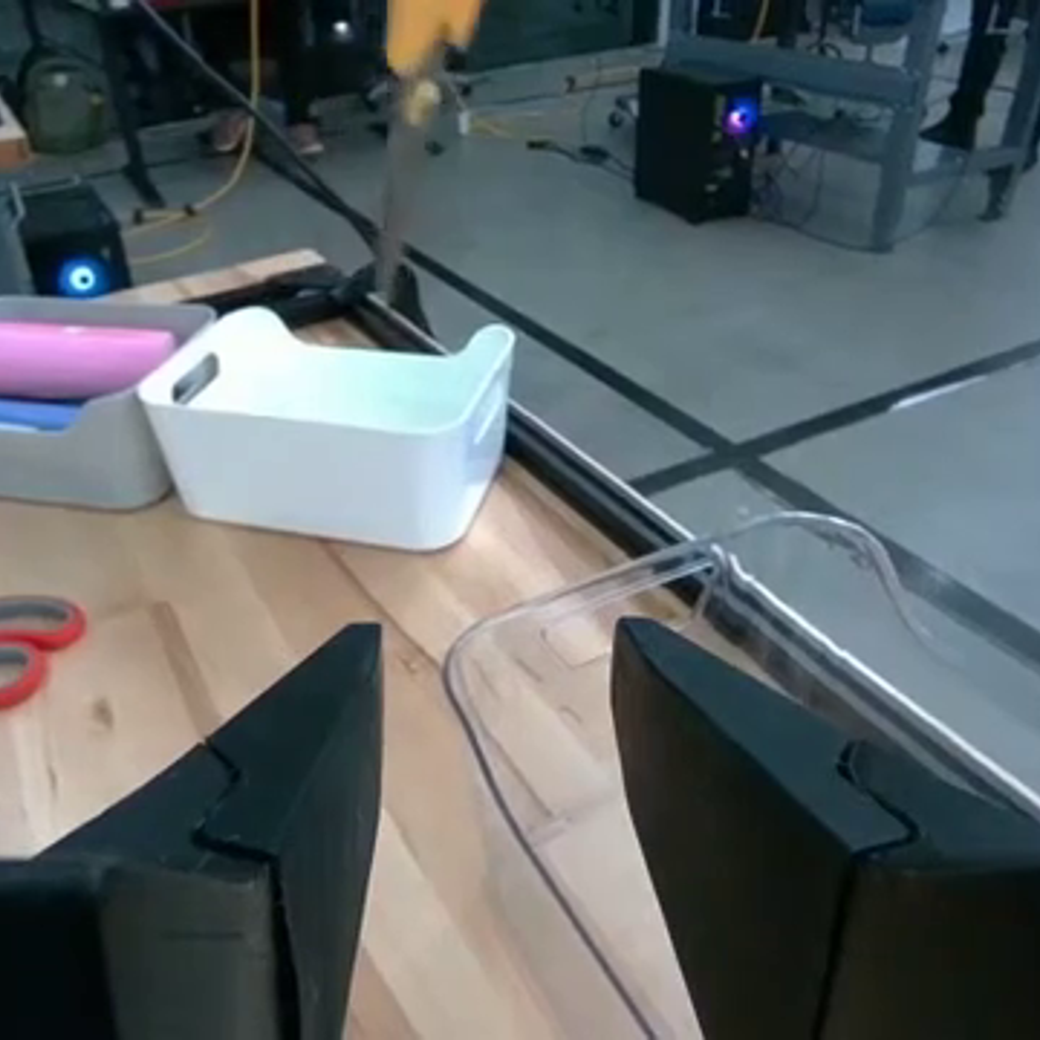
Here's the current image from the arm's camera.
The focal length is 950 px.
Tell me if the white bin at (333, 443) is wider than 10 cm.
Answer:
yes
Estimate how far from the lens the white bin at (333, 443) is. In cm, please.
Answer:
49.5 cm
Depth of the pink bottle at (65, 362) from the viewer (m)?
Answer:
0.616 m
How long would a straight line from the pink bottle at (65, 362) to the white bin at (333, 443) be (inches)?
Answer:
9.2 in
